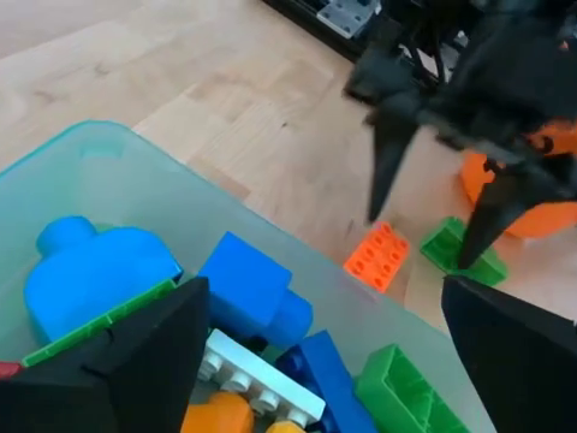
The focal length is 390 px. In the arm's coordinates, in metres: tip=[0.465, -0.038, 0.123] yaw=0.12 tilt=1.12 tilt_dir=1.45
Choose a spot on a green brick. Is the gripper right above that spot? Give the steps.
Green brick: pixel (441, 244)
Spot straight below the gripper: (215, 389)
Offset right in the image ≈ 0.176 m
Offset up in the image ≈ 0.140 m
Image right, in the arm's axes = (cos(yaw), sin(yaw)) = (cos(0.12), sin(0.12)) = (0.993, 0.120)
Image up, in the arm's axes = (-sin(yaw), cos(yaw)) = (-0.120, 0.993)
Move = offset right · image right + offset up · image up = 0.176 · (0.993, 0.120) + 0.140 · (-0.120, 0.993) = (0.158, 0.160) m
Goal = tip + move = (0.465, -0.038) + (0.158, 0.160) = (0.623, 0.122) m
Length of the move = √(0.158² + 0.160²) = 0.225 m
Lined up (within 0.02 m)? 0.225 ≥ 0.02, so no
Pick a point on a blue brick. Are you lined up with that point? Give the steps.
Blue brick: pixel (256, 308)
Spot straight below the gripper: (215, 389)
Offset right in the image ≈ 0.006 m
Offset up in the image ≈ 0.027 m
Image right, in the arm's axes = (cos(yaw), sin(yaw)) = (cos(0.12), sin(0.12)) = (0.993, 0.120)
Image up, in the arm's axes = (-sin(yaw), cos(yaw)) = (-0.120, 0.993)
Move = offset right · image right + offset up · image up = 0.006 · (0.993, 0.120) + 0.027 · (-0.120, 0.993) = (0.003, 0.028) m
Goal = tip + move = (0.465, -0.038) + (0.003, 0.028) = (0.468, -0.010) m
Length of the move = √(0.003² + 0.028²) = 0.028 m
Lined up (within 0.02 m)? 0.028 ≥ 0.02, so no
